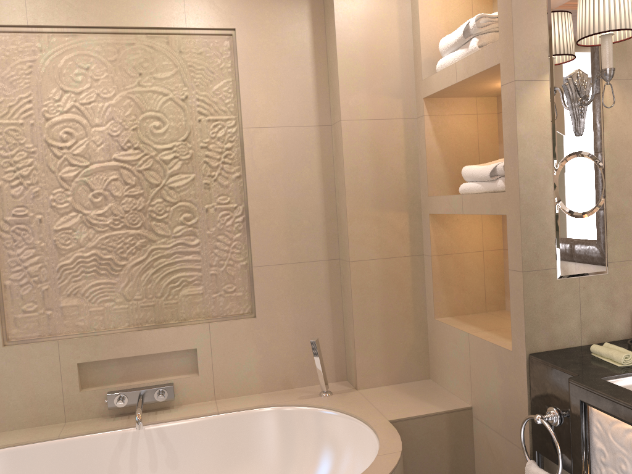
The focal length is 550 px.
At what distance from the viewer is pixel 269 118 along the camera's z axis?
2.53m

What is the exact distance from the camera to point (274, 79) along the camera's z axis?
253cm

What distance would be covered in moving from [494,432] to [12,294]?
2.05m

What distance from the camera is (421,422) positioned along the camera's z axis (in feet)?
7.23

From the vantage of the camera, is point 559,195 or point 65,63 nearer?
point 559,195

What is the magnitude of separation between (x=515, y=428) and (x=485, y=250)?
0.88 m

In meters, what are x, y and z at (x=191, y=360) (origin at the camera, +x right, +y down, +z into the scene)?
(-0.57, 0.57, 2.53)

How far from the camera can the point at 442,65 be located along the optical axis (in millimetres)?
2306

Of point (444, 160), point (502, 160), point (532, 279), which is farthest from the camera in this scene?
point (444, 160)

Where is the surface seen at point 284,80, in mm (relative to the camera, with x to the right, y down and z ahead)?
(-145, -726, 2539)

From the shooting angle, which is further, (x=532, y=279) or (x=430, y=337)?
(x=430, y=337)

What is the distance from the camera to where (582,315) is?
1924 millimetres

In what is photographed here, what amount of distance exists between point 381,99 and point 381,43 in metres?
0.25

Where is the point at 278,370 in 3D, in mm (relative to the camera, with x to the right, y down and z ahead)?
(-177, 633, 2594)

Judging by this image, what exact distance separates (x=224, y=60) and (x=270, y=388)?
1535 mm

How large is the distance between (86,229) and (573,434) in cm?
201

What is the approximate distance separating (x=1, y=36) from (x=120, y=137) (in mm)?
607

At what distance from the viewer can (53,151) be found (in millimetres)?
2329

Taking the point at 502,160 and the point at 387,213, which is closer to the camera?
the point at 502,160

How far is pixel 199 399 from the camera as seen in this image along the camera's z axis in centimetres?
251

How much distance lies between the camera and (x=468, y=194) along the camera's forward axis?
84.9 inches

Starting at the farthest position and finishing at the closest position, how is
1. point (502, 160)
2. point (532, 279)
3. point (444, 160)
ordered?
point (444, 160)
point (502, 160)
point (532, 279)

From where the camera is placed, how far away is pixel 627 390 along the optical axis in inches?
58.2
